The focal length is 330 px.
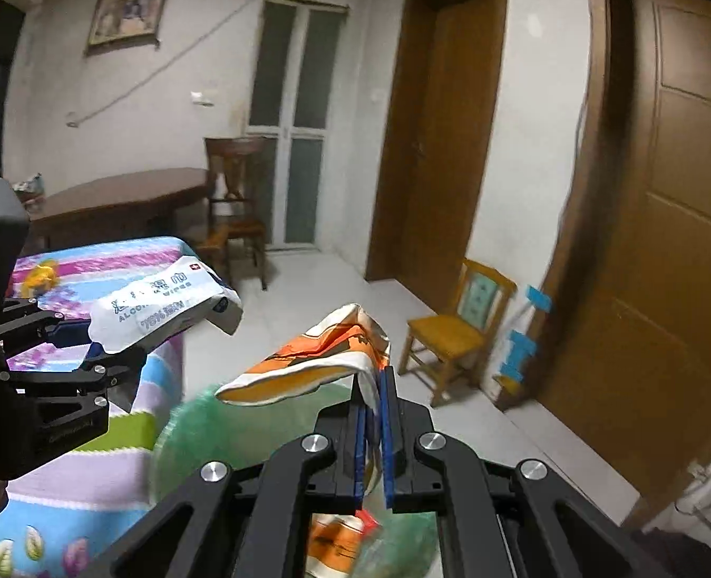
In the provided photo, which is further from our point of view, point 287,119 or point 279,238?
point 279,238

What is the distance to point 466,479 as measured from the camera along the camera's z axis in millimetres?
60

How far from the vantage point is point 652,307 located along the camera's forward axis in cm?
76.1

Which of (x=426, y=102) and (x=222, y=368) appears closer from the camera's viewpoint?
(x=222, y=368)

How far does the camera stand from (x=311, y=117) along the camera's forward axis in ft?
7.38

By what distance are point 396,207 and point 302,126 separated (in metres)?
1.01

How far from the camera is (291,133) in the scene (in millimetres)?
2257

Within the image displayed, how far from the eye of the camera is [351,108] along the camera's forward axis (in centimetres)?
226.0

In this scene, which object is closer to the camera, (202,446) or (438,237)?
(202,446)

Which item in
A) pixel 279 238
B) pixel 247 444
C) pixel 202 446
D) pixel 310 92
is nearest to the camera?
pixel 202 446

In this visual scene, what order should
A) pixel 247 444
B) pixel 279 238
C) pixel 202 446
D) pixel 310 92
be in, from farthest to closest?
pixel 279 238, pixel 310 92, pixel 247 444, pixel 202 446

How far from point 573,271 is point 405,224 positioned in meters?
1.30

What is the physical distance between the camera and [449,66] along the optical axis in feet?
5.01

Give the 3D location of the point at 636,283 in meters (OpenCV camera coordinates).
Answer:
(0.980, -0.031, 0.818)

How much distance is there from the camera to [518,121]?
1.01 m

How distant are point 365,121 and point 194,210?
136.9 centimetres

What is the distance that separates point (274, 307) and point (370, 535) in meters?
1.66

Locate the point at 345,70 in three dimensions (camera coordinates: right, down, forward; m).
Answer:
(-0.103, -1.696, 2.108)

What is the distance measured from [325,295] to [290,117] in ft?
4.56

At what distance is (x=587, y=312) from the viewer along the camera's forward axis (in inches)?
39.86

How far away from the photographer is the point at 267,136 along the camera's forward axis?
7.211 feet

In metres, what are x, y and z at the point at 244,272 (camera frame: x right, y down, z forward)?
(-0.776, -0.117, 2.182)

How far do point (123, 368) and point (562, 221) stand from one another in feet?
3.82
